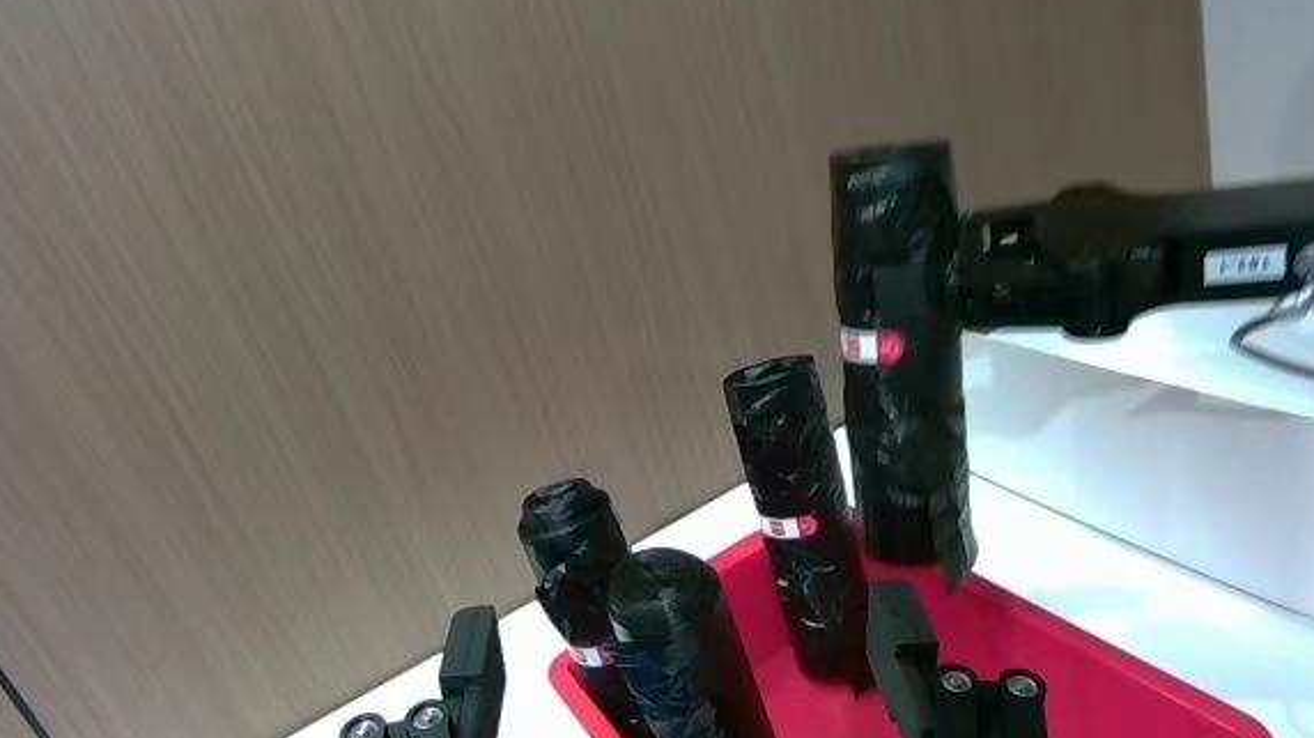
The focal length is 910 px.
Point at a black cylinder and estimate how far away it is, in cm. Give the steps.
Pixel: (897, 217)
Edge pixels: (891, 147), (912, 562)
Span in the image = sqrt((912 - 891)**2 + (562 - 147)**2) = 416 px
Actual span ~ 14.6 cm
Depth = focal length * actual span / span in the image = 910 * 14.6 / 416 = 31.9 cm
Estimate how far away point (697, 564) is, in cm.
31.1
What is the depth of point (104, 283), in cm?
46.5
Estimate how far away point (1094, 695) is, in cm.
34.6
